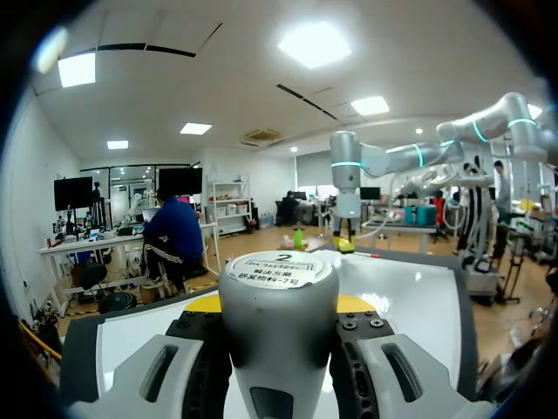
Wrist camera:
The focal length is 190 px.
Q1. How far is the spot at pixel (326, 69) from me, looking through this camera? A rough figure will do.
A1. 1.8 metres

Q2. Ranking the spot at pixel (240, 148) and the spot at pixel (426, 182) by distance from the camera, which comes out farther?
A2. the spot at pixel (240, 148)

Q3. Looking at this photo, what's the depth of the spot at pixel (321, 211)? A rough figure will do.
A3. 5.6 metres

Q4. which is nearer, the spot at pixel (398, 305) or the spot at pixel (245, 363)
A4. the spot at pixel (245, 363)

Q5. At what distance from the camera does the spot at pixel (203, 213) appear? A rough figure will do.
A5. 2.1 metres

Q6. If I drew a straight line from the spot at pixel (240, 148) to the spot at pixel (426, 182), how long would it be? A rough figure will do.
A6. 5.0 metres

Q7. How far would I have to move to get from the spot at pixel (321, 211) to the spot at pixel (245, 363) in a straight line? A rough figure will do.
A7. 5.6 metres

